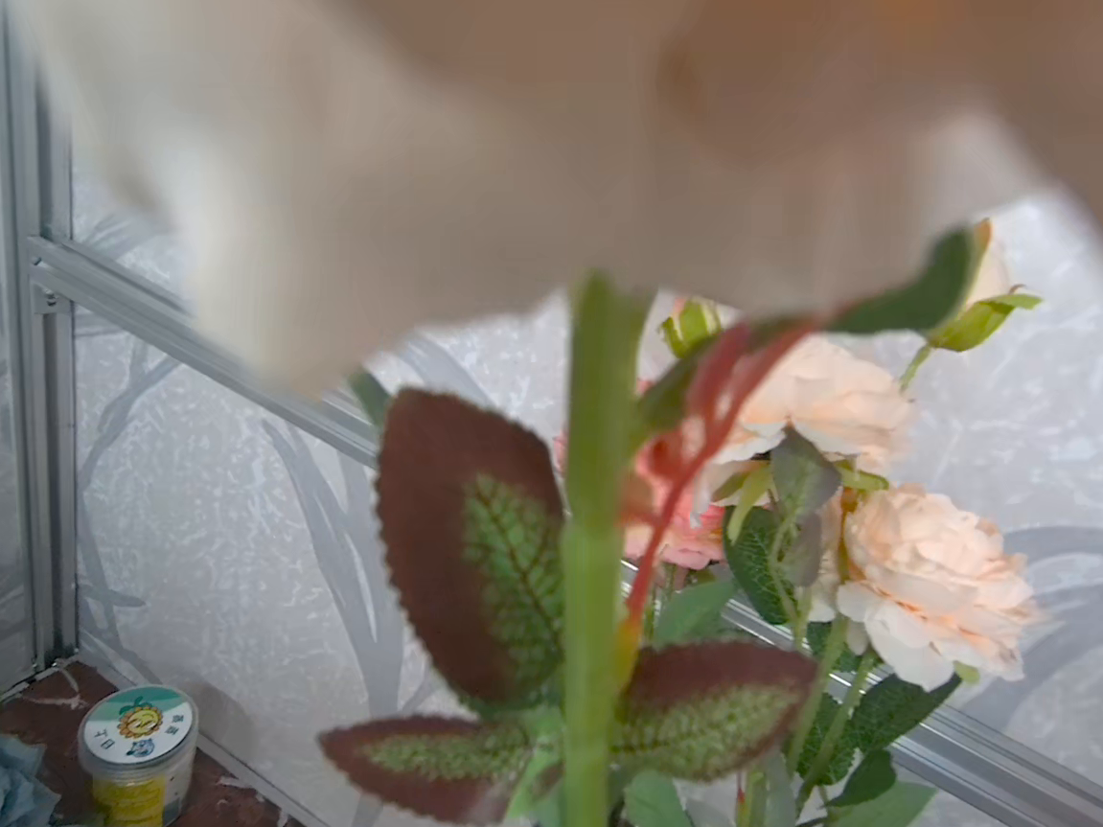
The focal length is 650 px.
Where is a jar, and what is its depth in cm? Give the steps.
Location: (141, 726)
Edges: (124, 690), (165, 826)
Size in pixels = √((165 - 124)² + (826 - 690)²) = 142 px
Real size ≈ 11.5 cm
Depth = focal length × real size / size in pixels = 650 × 11.5 / 142 = 52.6 cm
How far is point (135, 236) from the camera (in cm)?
51.5
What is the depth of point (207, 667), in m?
0.639
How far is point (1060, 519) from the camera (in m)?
0.338
